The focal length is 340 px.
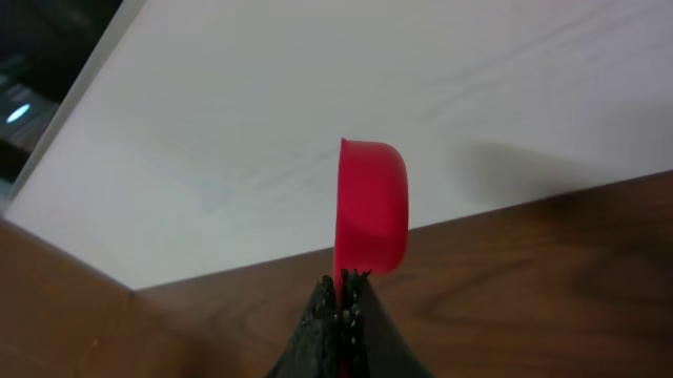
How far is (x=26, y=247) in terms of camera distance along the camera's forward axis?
81.6cm

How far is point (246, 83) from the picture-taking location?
334 mm

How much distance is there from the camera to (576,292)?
0.853 ft

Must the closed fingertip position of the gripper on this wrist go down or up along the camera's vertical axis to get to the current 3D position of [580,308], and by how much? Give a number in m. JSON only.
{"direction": "down", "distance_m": 0.055}

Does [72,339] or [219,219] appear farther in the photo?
[72,339]

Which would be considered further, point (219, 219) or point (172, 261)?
point (172, 261)

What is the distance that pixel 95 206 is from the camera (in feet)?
2.09

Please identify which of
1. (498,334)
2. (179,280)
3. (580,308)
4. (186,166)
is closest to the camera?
(580,308)

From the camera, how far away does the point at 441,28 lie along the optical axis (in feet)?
0.81

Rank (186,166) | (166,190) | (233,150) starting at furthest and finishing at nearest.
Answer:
1. (166,190)
2. (186,166)
3. (233,150)

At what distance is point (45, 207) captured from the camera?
70.9 centimetres

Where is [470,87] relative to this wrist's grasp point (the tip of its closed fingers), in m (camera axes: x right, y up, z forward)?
(0.110, 0.114, 0.176)

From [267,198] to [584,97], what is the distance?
1.166ft

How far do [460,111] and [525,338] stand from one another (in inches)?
7.40

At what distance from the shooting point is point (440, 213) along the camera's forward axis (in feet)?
1.27

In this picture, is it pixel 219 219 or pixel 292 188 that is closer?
pixel 292 188

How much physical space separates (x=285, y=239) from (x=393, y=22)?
360mm

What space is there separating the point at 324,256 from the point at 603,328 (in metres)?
0.33

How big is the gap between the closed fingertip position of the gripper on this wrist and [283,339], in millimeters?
381

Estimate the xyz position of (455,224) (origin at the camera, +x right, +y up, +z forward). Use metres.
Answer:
(0.137, -0.041, 0.381)

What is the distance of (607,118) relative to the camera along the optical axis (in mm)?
256

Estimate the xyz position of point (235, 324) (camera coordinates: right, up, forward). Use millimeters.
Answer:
(-152, -214, 527)

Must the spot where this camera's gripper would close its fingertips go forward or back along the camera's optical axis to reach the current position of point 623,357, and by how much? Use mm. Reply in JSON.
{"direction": "forward", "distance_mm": 124}

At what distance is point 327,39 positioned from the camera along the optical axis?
0.912ft

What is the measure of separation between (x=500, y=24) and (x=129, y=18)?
0.33m

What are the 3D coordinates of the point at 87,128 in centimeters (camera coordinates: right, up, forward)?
(-33.9, 8.1, 46.7)

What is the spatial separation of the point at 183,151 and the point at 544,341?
0.43 meters
